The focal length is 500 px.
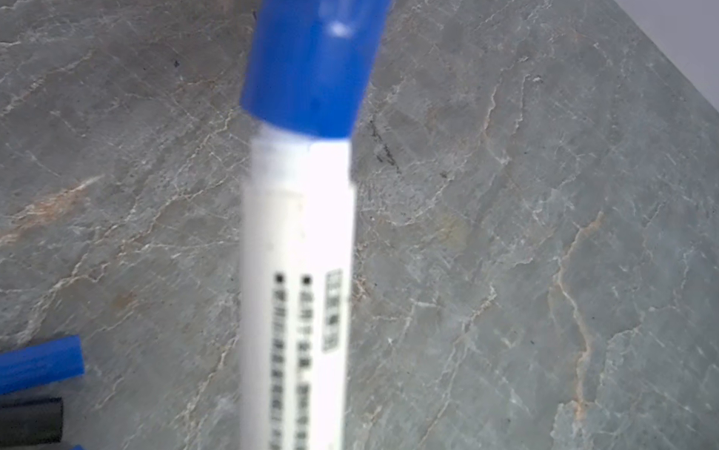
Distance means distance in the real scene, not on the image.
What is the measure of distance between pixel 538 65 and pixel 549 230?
14.1 centimetres

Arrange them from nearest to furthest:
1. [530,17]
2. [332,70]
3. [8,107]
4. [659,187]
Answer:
[332,70], [8,107], [659,187], [530,17]

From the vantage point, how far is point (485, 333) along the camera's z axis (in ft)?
0.897

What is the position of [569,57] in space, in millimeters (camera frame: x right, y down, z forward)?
(162, -125, 434)

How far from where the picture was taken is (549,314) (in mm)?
300

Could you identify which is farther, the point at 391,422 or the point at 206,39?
the point at 206,39

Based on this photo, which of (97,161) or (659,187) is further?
(659,187)

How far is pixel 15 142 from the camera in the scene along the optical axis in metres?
0.196

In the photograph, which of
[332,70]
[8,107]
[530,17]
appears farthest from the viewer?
[530,17]

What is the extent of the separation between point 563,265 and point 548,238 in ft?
0.054

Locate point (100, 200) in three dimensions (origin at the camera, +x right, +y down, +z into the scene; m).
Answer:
(-0.114, -0.010, 0.204)

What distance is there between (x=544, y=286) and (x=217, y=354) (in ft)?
0.634

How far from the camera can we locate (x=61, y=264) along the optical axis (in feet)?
0.609

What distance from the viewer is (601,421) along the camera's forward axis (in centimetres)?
28.5

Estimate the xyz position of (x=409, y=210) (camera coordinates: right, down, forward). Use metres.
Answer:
(0.025, -0.008, 0.285)

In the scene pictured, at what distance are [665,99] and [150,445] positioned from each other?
0.473 metres

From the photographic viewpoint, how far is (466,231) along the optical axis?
0.976ft

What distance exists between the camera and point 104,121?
0.219 m

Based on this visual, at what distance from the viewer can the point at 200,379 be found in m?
0.194

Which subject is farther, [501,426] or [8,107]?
[501,426]

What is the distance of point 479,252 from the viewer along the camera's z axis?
0.969ft

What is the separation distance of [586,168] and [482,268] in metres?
0.134

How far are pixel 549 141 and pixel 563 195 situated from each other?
0.041 metres
